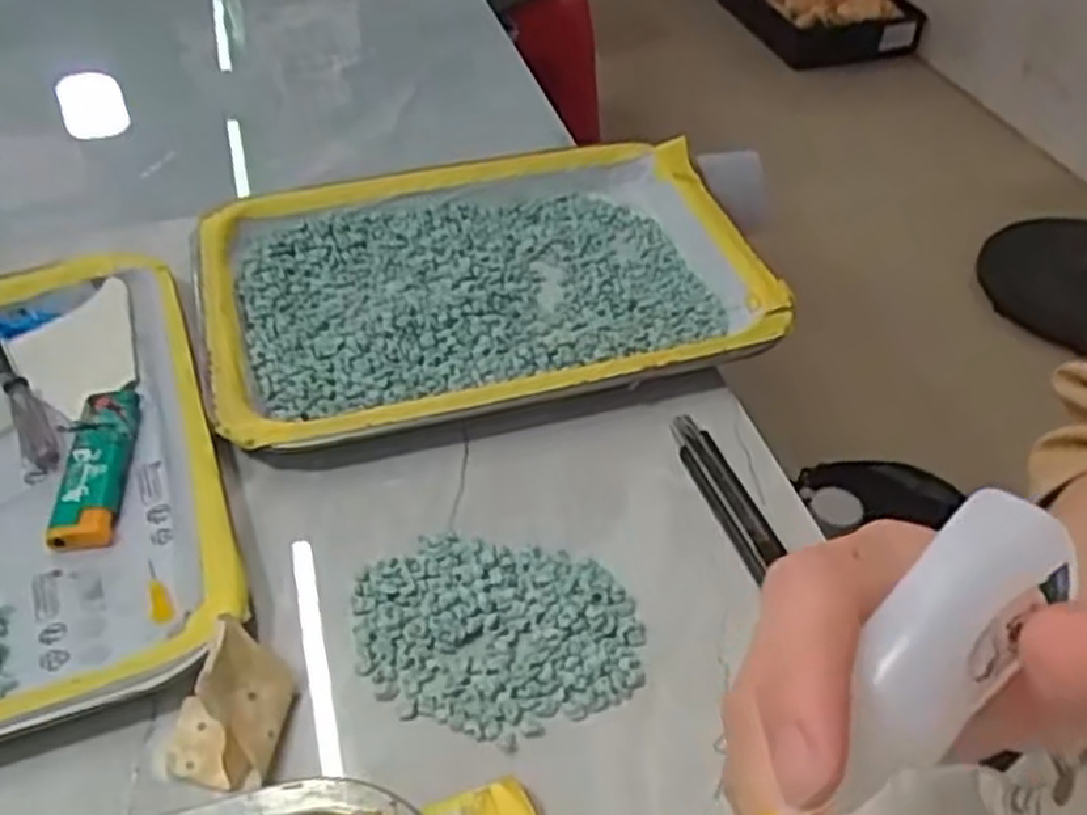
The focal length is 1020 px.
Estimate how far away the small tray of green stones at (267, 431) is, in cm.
49.6
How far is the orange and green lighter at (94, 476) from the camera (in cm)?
41.5
